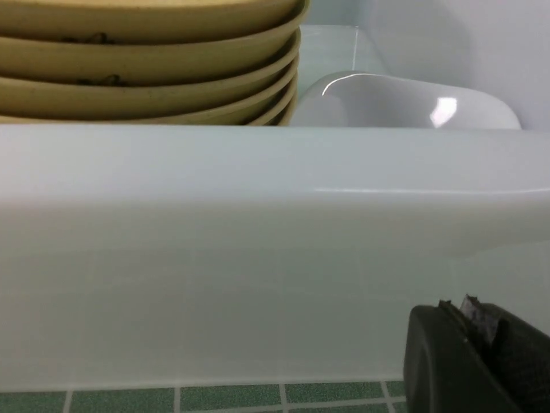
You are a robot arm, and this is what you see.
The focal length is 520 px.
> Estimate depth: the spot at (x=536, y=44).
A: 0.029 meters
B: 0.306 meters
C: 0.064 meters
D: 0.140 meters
B: 0.306 meters
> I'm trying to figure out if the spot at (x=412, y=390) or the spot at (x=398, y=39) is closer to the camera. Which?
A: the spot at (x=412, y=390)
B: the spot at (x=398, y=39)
A: the spot at (x=412, y=390)
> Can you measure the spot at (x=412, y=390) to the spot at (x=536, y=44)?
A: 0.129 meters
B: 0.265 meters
B: 0.265 meters
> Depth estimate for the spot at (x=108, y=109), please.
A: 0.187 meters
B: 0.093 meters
A: 0.187 meters
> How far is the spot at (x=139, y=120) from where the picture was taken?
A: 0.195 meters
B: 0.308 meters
A: 0.195 meters
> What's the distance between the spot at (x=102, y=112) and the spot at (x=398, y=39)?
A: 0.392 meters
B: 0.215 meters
A: 0.392 meters
